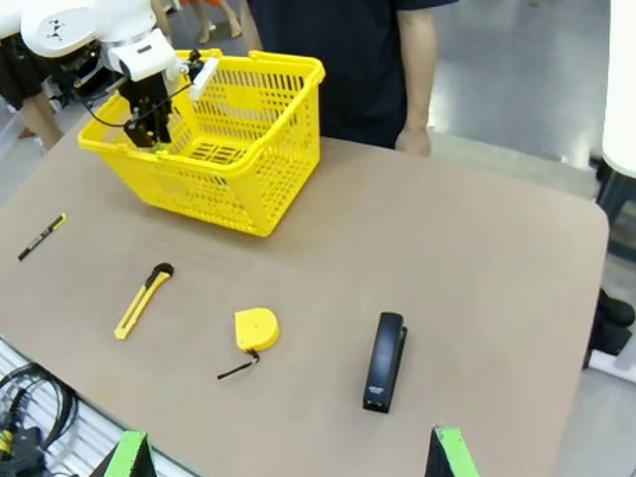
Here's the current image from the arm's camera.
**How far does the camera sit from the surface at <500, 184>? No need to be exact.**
Roughly 77 centimeters.

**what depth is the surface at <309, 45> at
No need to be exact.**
That's 93 centimeters.

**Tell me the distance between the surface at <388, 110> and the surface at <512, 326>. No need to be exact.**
Estimated: 56 centimeters.

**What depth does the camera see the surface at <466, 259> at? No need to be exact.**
70 centimeters.

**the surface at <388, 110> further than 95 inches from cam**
no

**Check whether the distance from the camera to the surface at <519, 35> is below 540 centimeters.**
yes

